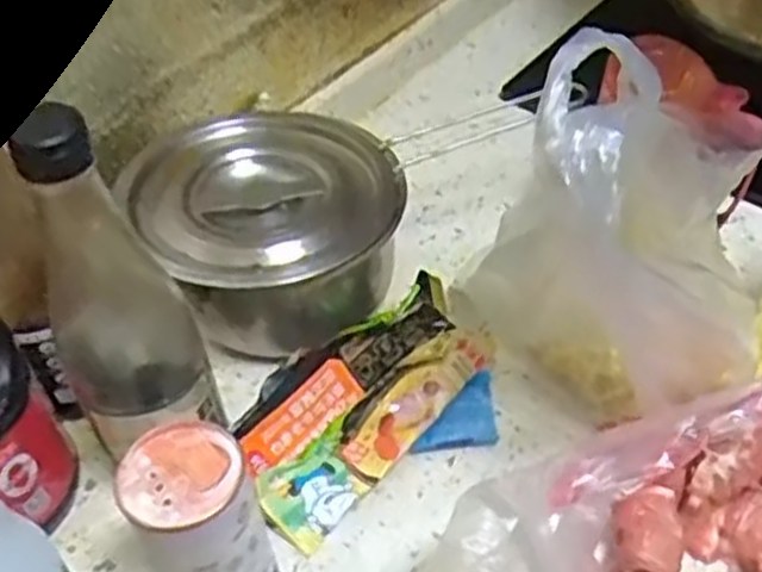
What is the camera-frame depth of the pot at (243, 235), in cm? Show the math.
Edges: (113, 195), (407, 195)
Actual size across the view ≈ 19.4 cm
Size in the image = 407 - 113 = 294 px
Focal length ≈ 890 px
Distance = focal length × actual size / size in the image = 890 × 19.4 / 294 = 58.7 cm
